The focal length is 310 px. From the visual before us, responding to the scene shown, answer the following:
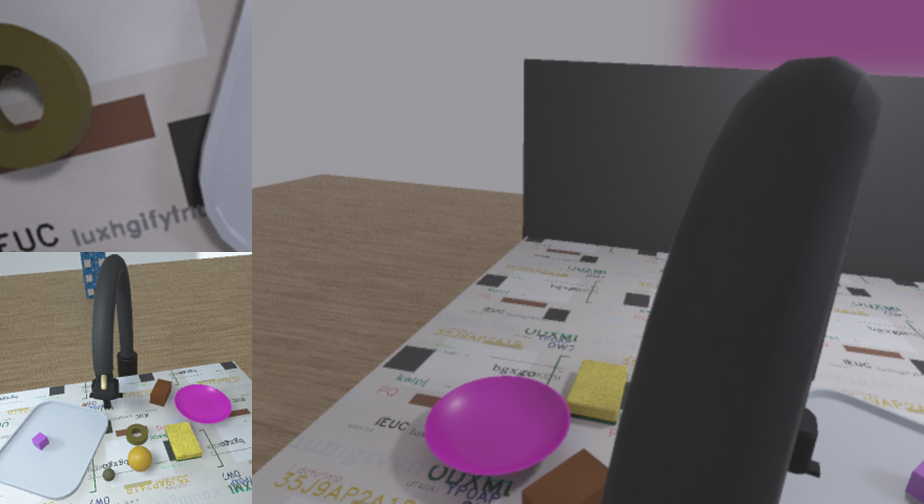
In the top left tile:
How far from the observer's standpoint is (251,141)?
0.17 m

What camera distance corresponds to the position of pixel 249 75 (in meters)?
0.17

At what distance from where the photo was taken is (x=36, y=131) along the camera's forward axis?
0.564 feet

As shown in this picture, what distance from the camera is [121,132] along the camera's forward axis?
0.18m

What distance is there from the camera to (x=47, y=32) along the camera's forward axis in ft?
0.61
